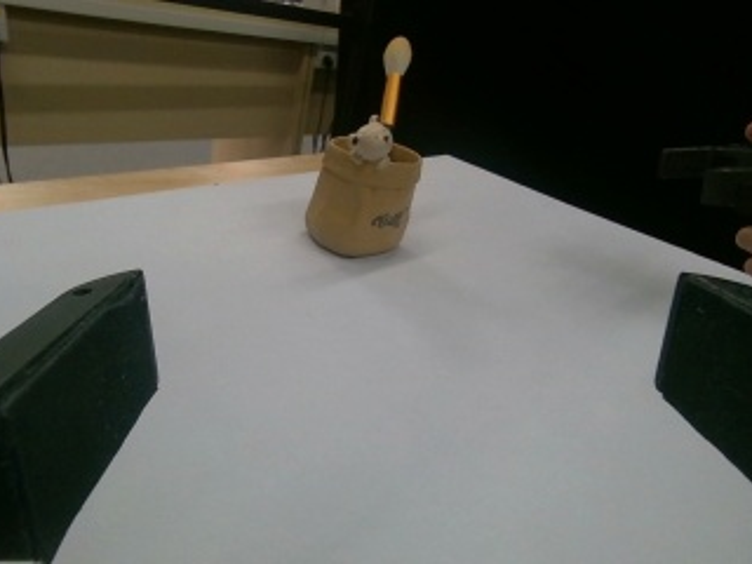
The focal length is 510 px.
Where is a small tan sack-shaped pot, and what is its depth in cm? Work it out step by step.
Position in the image: (360, 200)
Edges: (317, 185), (408, 210)
Size in the image = sqrt((408 - 317)**2 + (210 - 185)**2) = 94 px
True size ~ 7.4 cm
Distance = focal length * true size / size in the image = 510 * 7.4 / 94 = 40.1 cm
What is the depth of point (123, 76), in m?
1.51
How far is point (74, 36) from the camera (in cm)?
137.9
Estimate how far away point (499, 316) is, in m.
0.37
